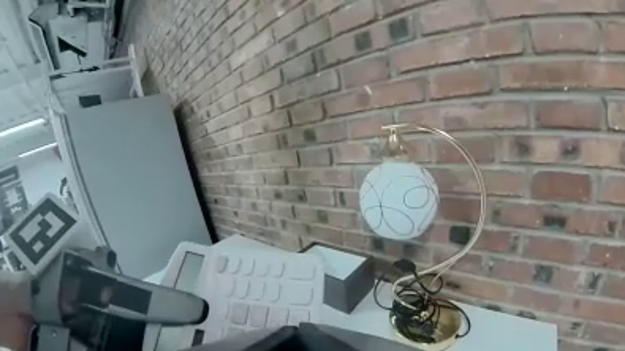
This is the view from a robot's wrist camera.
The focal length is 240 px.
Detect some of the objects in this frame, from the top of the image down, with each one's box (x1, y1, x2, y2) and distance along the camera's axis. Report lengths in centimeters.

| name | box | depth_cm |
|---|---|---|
| gray cabinet | [65, 95, 212, 277] | 93.7 |
| gray box | [302, 242, 375, 313] | 51.3 |

